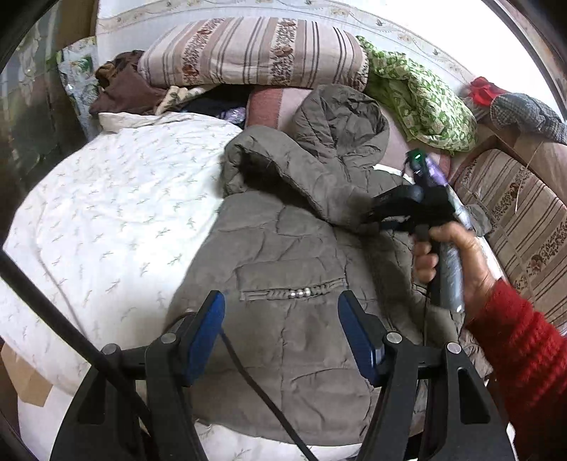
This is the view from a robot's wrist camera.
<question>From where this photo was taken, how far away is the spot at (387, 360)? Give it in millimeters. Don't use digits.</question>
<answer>Sixty-five millimetres.</answer>
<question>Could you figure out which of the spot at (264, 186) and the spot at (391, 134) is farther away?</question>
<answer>The spot at (391, 134).</answer>
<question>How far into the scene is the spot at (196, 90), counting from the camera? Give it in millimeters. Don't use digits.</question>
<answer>Five hundred sixty-two millimetres.</answer>
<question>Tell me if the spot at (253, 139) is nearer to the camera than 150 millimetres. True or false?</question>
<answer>False.</answer>
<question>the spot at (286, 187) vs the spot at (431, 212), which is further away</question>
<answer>The spot at (286, 187).</answer>
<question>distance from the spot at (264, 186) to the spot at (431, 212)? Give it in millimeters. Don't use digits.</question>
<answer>Two hundred eighty-four millimetres.</answer>
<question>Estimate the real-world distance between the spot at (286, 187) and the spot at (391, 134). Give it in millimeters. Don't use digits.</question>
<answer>Four hundred ninety-four millimetres.</answer>
